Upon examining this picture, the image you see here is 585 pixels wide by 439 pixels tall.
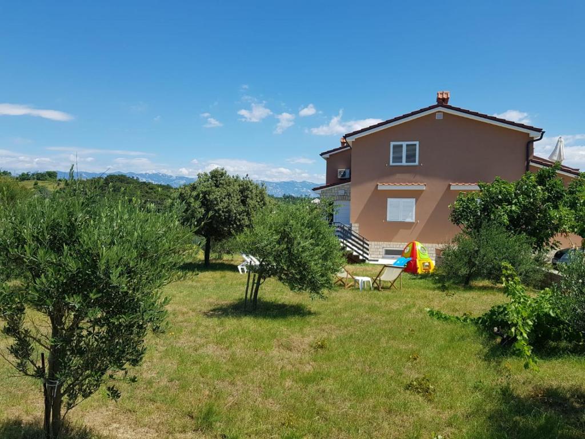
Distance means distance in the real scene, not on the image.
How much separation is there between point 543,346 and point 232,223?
1346 cm

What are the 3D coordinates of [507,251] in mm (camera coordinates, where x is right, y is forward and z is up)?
(7323, 13164, -1082)

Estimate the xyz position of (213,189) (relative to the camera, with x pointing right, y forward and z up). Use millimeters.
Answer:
(-3725, 18156, 1412)

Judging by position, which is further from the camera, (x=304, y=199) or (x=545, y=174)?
(x=545, y=174)

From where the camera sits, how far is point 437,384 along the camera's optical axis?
6.01 metres

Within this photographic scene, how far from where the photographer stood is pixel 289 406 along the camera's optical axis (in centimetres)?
534

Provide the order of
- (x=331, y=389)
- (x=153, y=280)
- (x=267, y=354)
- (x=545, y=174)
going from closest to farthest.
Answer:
(x=153, y=280)
(x=331, y=389)
(x=267, y=354)
(x=545, y=174)

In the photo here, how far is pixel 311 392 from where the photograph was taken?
576 cm

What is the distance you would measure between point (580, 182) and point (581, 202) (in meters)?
3.34

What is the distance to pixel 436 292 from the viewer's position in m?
13.1

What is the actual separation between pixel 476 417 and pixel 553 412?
1.01 m

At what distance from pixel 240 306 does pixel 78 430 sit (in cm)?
663

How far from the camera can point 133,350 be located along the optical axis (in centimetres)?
383

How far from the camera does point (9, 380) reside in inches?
235

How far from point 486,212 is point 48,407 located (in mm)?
15312

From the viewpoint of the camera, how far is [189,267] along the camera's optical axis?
19.5 meters

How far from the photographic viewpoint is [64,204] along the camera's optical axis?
11.8 ft

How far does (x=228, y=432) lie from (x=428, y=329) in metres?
5.63

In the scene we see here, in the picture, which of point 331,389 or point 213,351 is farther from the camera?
point 213,351

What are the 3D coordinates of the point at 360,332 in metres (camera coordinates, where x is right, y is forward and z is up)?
(1.53, 8.62, -2.52)

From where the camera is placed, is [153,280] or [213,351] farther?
[213,351]

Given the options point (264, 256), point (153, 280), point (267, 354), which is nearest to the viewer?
point (153, 280)

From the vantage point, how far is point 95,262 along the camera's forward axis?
3326 millimetres
